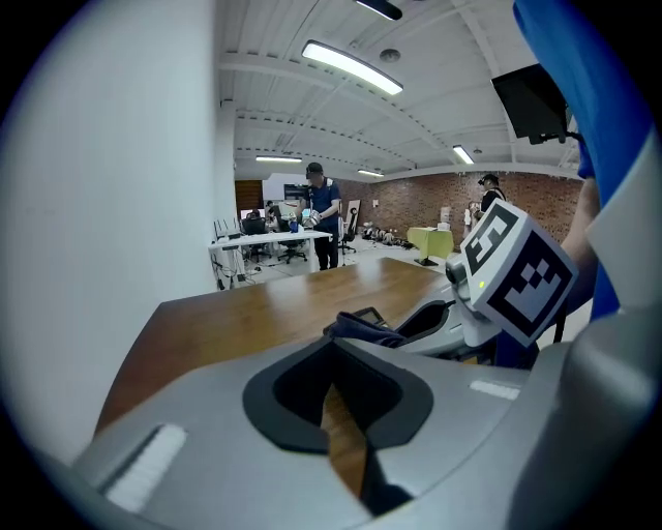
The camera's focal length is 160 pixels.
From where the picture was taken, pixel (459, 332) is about 100 mm away.
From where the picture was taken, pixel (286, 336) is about 309 mm away.
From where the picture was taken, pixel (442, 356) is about 105 mm away.
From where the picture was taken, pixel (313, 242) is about 1669 mm away.
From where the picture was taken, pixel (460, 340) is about 94 mm away.
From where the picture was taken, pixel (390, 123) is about 2031 mm away.
